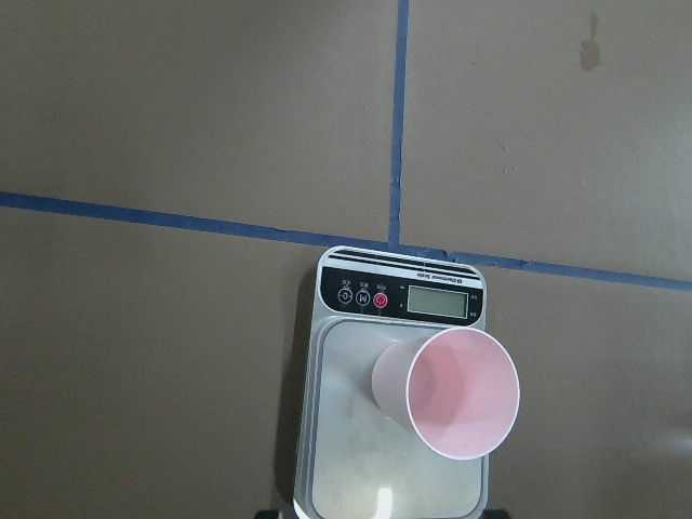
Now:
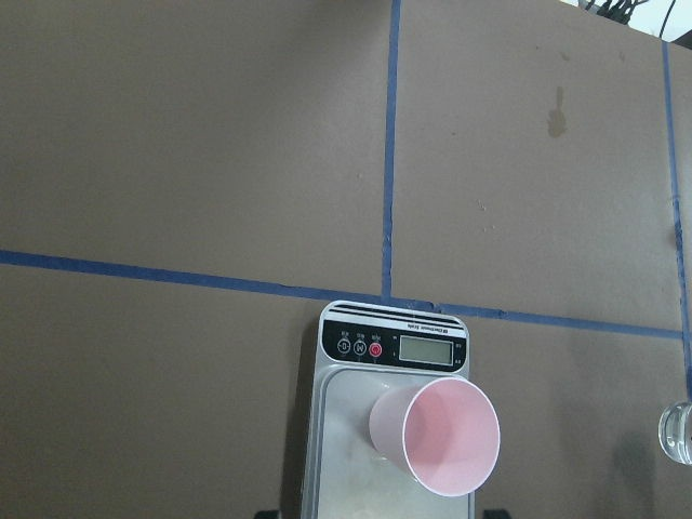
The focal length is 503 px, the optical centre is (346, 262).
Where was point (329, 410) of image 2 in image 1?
[327, 364]
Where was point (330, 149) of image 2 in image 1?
[331, 78]
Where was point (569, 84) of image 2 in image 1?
[604, 10]
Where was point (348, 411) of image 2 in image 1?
[349, 366]
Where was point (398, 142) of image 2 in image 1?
[408, 71]
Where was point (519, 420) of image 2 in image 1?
[540, 380]
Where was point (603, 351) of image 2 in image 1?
[636, 308]
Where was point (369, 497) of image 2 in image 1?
[371, 460]
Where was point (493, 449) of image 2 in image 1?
[512, 407]
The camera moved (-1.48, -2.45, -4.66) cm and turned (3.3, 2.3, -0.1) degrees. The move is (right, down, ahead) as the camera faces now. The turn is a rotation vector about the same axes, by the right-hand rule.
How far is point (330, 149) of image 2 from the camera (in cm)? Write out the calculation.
Same point in image 1: (331, 78)
Lens distortion: small
Corrected for the turn = (331, 78) rotated by (-3.3, -2.3, 0.1) degrees = (312, 110)
Parallax in y = 110 - 149 = -39 px
Pixels from centre = 110 - 262 = -152 px
Depth = (focal length * move down - pixels from centre * move ahead) / parallax = (503 * (-2.45) - (-152) * (-4.66)) / (-39) = (-1232.35 - 708.32) / (-39) = -1940.67 / (-39) = 49.8 cm
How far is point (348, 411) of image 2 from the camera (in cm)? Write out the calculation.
Same point in image 1: (349, 366)
Lens distortion: small
Corrected for the turn = (349, 366) rotated by (-3.3, -2.3, 0.1) degrees = (328, 397)
Parallax in x = 328 - 348 = -20 px
Pixels from centre = 328 - 346 = -18 px
Depth = (focal length * move right - pixels from centre * move ahead) / parallax = (503 * (-1.48) - (-18) * (-4.66)) / (-20) = (-744.44 - 83.88) / (-20) = -828.32 / (-20) = 41.4 cm
